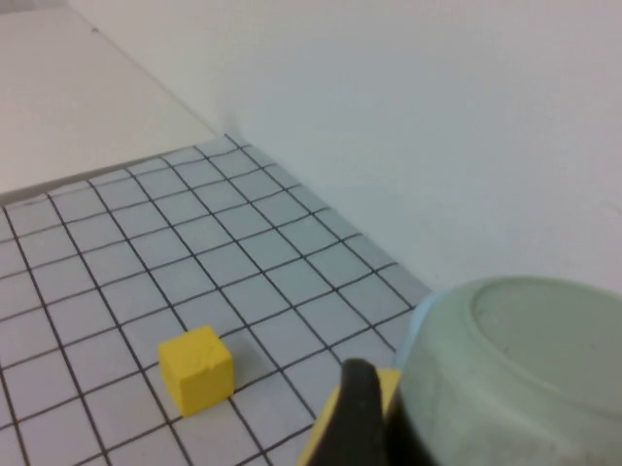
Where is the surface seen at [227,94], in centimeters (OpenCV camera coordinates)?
(-8.2, -15.9, 63.9)

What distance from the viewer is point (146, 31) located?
772 millimetres

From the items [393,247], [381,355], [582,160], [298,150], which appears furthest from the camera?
[298,150]

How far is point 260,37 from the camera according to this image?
544mm

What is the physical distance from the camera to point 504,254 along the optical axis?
38.2 centimetres

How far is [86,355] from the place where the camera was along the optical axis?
1.331ft

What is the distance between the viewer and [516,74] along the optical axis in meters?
0.33

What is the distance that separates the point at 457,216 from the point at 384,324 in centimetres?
9.9

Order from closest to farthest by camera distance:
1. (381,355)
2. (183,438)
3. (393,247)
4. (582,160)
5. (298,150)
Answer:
(582,160), (183,438), (381,355), (393,247), (298,150)

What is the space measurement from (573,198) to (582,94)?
0.06 meters

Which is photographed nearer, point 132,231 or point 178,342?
point 178,342

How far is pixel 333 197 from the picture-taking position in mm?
536

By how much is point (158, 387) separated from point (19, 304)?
0.14 meters

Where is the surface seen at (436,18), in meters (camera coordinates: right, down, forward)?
(0.081, -0.136, 0.361)

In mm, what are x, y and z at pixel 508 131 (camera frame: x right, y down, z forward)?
(119, -64, 344)

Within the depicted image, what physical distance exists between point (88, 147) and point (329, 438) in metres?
0.63

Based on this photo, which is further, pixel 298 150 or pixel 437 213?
pixel 298 150

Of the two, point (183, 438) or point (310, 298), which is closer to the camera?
point (183, 438)

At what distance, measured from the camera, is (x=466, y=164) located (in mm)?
381

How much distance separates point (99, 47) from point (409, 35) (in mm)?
649

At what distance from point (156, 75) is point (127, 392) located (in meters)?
0.52

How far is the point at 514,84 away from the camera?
330 millimetres

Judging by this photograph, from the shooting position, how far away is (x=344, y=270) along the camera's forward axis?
49.1cm
